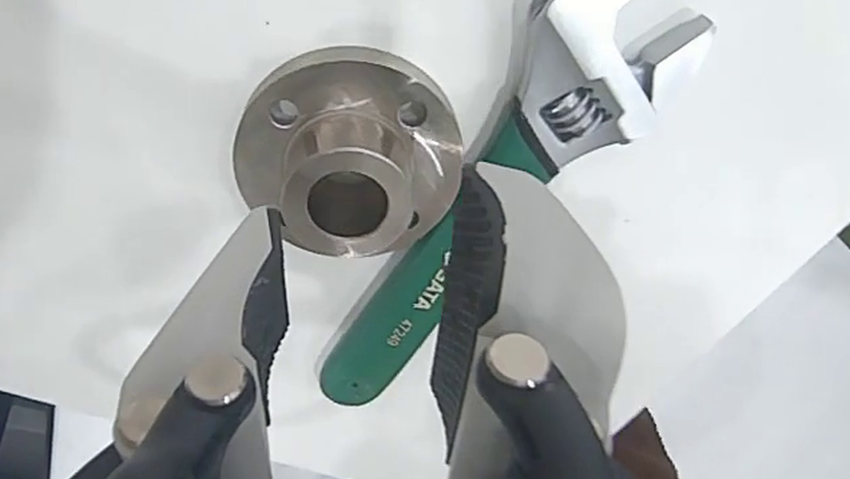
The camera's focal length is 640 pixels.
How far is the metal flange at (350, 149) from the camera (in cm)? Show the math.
True span ≈ 4.9 cm
Edge pixels: (316, 253), (383, 51)
Span in the image = sqrt((383 - 316)^2 + (253 - 51)^2) = 213 px
Distance = focal length * true span / span in the image = 640 * 4.9 / 213 = 14.7 cm
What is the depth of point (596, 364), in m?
0.09
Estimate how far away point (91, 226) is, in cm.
17.8
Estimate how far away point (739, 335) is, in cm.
113.3
